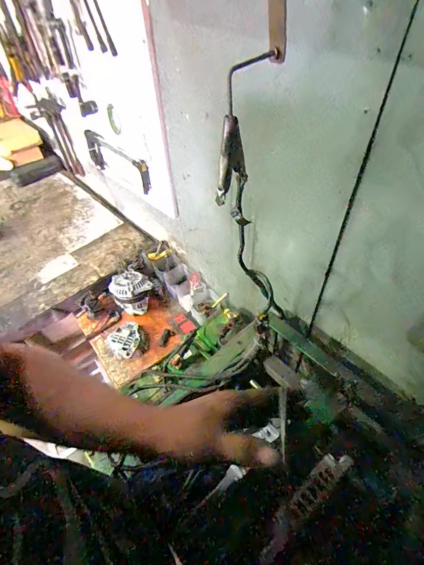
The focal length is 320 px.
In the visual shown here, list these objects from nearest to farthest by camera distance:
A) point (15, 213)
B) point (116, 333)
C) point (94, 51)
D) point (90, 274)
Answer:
point (94, 51) → point (116, 333) → point (90, 274) → point (15, 213)

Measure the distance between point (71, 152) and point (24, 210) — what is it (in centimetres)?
42.6

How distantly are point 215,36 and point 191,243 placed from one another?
65.0 centimetres

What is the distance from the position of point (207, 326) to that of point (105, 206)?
37.67 inches

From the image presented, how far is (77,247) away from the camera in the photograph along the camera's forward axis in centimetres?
144.1

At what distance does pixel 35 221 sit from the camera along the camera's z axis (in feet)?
5.054

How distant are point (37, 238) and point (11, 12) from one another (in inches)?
32.39

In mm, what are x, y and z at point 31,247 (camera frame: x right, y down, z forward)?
(-810, -158, 1426)

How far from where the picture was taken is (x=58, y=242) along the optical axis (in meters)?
1.434

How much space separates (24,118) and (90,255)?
3.295 ft

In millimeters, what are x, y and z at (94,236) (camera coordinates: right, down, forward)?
(-556, -216, 1508)

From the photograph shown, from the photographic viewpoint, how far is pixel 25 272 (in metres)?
1.342

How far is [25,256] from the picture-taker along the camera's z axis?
1399 millimetres

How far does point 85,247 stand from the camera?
143.5 cm

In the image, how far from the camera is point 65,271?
53.16 inches

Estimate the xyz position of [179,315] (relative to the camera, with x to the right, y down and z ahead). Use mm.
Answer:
(-129, 129, 1256)

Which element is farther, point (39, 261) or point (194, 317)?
point (39, 261)

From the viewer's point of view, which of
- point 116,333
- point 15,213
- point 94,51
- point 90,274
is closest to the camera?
point 94,51

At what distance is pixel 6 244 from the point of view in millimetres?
1440

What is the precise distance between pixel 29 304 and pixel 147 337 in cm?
46.4

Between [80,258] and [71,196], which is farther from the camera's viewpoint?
[71,196]

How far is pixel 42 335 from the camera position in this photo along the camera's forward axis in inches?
48.30

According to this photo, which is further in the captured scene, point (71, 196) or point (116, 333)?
point (71, 196)
